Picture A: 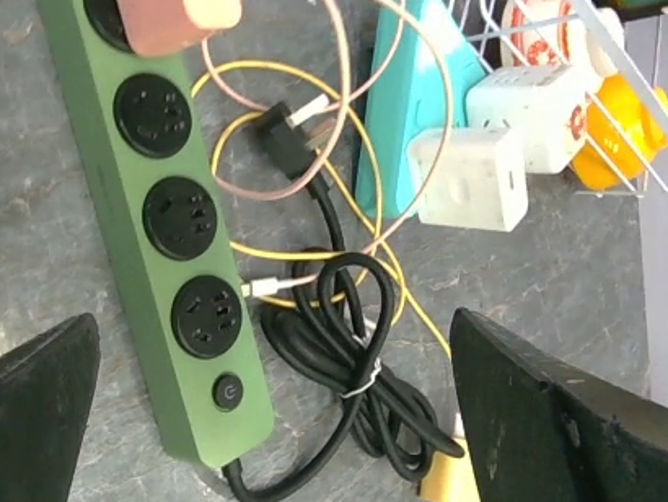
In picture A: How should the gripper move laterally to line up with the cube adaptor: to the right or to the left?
left
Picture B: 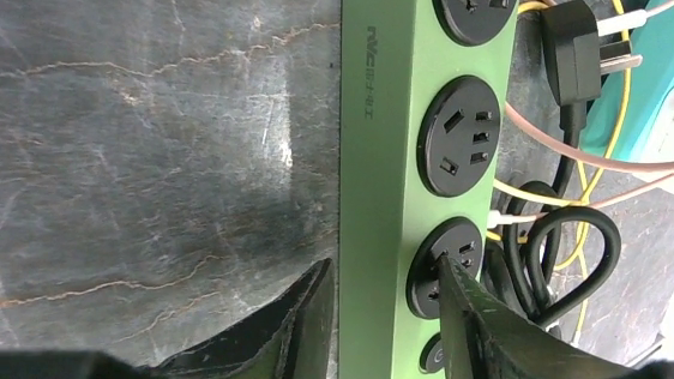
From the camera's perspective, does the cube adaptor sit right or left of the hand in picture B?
right
